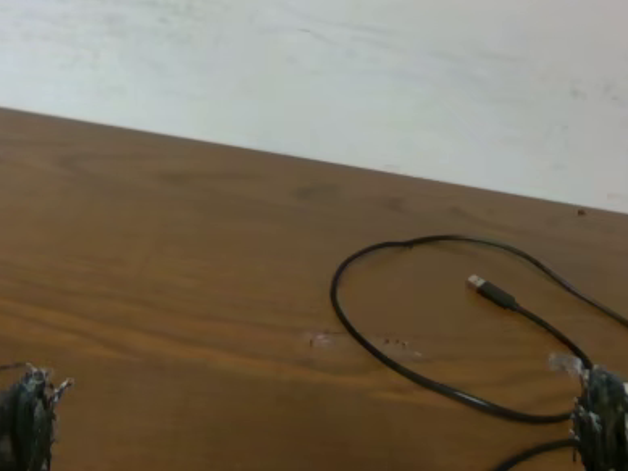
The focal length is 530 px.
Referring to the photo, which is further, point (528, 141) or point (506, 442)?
point (528, 141)

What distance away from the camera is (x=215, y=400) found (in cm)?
30.1

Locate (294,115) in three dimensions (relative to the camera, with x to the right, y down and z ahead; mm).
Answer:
(-21, -132, 576)

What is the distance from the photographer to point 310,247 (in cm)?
45.5

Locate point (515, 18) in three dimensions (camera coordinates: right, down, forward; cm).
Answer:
(20.1, -21.6, 52.0)

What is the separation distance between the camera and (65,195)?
17.95 inches

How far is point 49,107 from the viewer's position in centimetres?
58.1

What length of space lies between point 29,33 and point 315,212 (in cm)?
35.7

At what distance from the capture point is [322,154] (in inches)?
23.50

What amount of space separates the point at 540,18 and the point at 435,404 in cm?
40.3

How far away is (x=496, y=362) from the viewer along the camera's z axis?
1.212 feet

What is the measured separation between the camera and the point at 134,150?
55.2cm

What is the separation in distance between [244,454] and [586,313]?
0.317 metres

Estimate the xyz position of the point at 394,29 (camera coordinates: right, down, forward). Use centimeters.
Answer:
(8.2, -20.8, 52.9)

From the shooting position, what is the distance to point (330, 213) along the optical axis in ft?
1.678

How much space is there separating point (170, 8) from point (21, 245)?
0.284 m

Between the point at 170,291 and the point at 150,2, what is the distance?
318mm

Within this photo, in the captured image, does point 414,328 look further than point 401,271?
No

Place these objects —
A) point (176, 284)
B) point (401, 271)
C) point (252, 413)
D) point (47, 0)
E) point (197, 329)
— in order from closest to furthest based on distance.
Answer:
point (252, 413) < point (197, 329) < point (176, 284) < point (401, 271) < point (47, 0)

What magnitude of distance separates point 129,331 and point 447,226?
32.7 centimetres

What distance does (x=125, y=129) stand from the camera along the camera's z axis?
58.8cm

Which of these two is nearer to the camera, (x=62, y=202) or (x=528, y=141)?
(x=62, y=202)

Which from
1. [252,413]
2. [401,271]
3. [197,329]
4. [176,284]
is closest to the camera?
[252,413]
